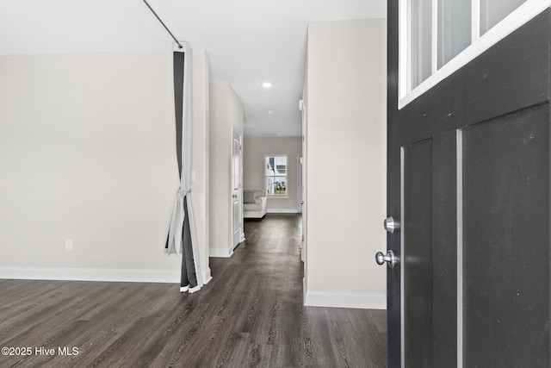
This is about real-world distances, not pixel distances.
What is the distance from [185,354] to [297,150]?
8303 mm

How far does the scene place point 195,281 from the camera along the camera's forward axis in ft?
9.55

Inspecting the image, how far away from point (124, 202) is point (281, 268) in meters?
2.02

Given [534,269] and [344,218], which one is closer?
[534,269]

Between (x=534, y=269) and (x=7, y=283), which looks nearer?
(x=534, y=269)

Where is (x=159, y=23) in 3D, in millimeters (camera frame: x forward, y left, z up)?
(2691, 1078, 1491)

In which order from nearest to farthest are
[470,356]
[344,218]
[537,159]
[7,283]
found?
1. [537,159]
2. [470,356]
3. [344,218]
4. [7,283]

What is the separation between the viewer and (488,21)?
1.62 ft

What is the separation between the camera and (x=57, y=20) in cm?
263

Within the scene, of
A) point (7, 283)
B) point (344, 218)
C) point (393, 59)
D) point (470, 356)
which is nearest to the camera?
point (470, 356)

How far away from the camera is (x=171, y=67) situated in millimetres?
3193

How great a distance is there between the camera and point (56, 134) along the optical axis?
3275mm

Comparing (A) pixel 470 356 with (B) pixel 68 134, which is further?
(B) pixel 68 134

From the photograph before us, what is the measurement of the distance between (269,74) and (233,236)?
249 cm

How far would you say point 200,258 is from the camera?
122 inches

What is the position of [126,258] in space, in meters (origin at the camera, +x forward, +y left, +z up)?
(3.23, 1.66, -0.83)

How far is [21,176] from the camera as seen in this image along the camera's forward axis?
3.30 m

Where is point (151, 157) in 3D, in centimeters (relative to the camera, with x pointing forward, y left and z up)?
(322, 138, 30)

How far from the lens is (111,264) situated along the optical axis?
10.6 ft

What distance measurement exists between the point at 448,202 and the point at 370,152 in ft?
6.82

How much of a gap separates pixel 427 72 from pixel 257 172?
917 centimetres

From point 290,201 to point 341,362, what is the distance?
8.07 m

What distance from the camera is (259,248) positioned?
4.75 m
